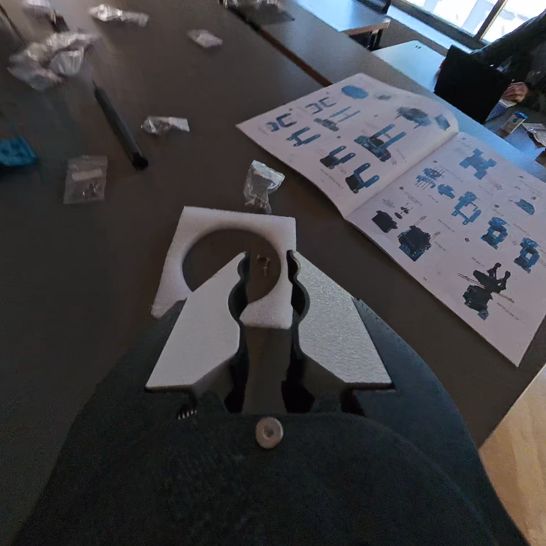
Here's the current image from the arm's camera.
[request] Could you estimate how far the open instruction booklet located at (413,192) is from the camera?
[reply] Approx. 11.4 inches.
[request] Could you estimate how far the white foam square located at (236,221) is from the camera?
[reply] Approx. 9.3 inches.
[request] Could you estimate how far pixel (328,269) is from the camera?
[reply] Approx. 9.2 inches.
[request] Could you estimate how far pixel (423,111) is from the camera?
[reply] Approx. 13.8 inches.
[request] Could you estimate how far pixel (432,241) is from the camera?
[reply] Approx. 10.2 inches.
